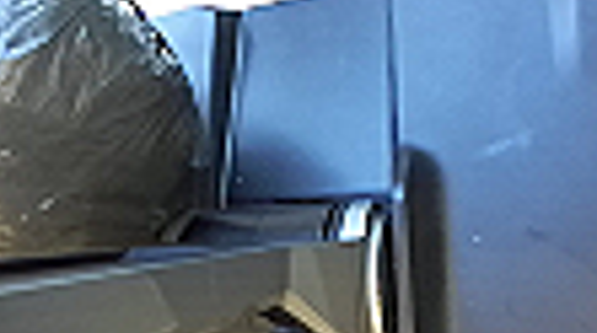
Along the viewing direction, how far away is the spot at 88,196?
31.7 cm.
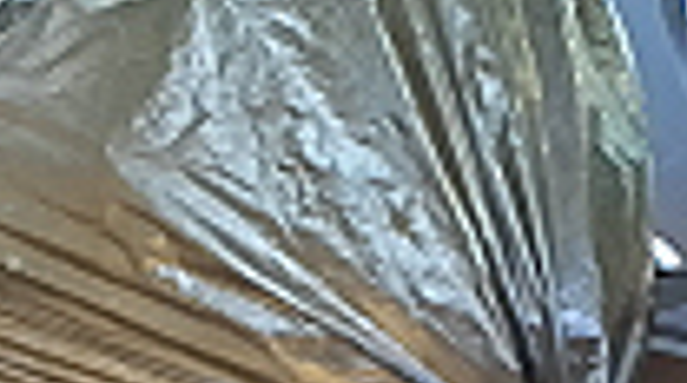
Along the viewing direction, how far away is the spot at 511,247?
12.3 cm.
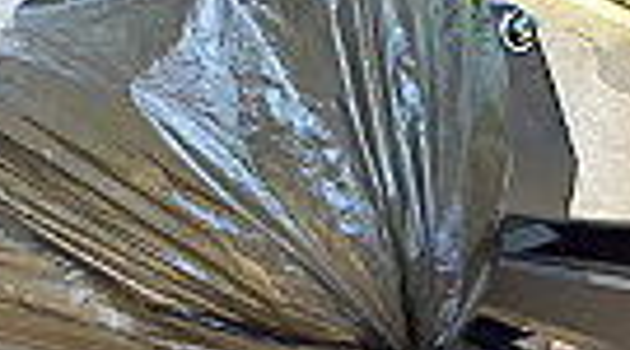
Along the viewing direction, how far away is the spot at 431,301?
12.3 cm.
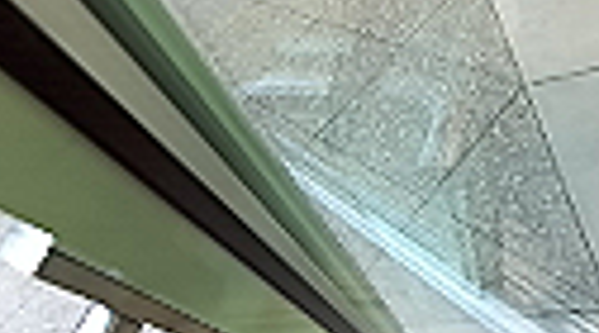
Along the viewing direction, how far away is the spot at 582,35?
126.3 cm.
